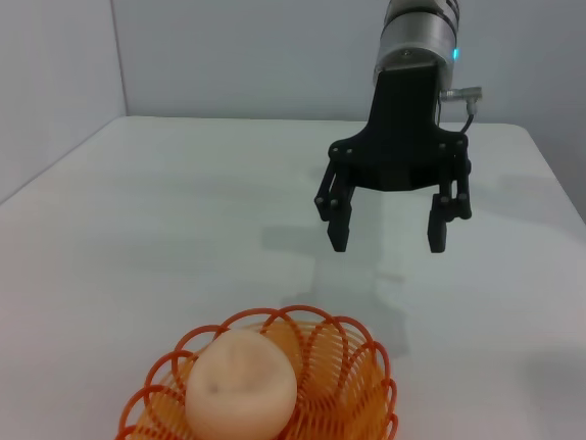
Question: In terms of depth, which comes first from the camera: point 228,356 or point 137,273?
Answer: Point 228,356

Question: Say which is nearer to the lens: point 501,176 or point 451,320.
Answer: Point 451,320

Question: What's the range from the camera to point 216,286?
Answer: Around 51.2 centimetres

